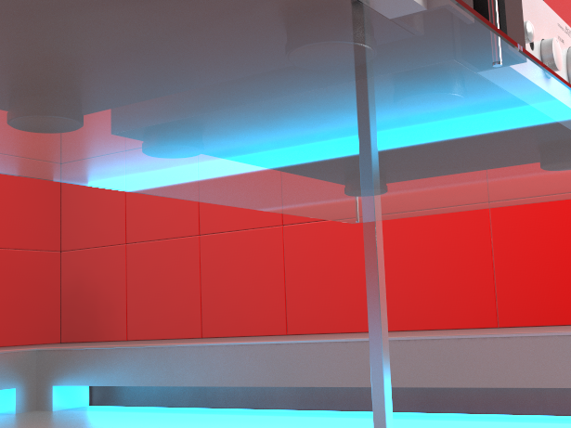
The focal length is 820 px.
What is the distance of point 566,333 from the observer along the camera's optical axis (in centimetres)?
225

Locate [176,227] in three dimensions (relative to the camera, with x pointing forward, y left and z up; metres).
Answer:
(4.18, 0.54, -0.07)

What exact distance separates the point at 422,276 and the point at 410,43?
2.98 metres

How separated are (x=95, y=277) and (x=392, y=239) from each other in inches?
70.5

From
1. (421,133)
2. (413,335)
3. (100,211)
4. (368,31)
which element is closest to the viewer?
(368,31)

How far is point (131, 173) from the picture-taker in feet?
2.73

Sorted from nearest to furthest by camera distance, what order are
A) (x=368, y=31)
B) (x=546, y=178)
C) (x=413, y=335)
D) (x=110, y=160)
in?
(x=368, y=31) < (x=110, y=160) < (x=546, y=178) < (x=413, y=335)

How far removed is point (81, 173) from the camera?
32.3 inches

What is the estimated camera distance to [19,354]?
3418 mm

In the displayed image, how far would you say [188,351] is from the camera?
3.02 metres

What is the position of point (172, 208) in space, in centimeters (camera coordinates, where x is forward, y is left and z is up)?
(420, 57, 3)

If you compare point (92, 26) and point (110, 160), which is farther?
point (110, 160)

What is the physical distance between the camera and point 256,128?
2.16 ft

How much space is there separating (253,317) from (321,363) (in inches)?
47.1

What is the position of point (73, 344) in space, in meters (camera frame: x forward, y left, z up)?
(3.96, 1.00, -0.62)

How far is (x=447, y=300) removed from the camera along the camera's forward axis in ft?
10.9

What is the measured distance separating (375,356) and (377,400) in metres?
0.07

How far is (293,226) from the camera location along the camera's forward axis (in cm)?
377

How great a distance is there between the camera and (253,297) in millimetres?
3869

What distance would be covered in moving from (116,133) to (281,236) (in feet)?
10.3

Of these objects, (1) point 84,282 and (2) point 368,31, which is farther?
(1) point 84,282

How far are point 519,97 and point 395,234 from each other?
290cm

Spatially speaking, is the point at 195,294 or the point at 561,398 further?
the point at 195,294
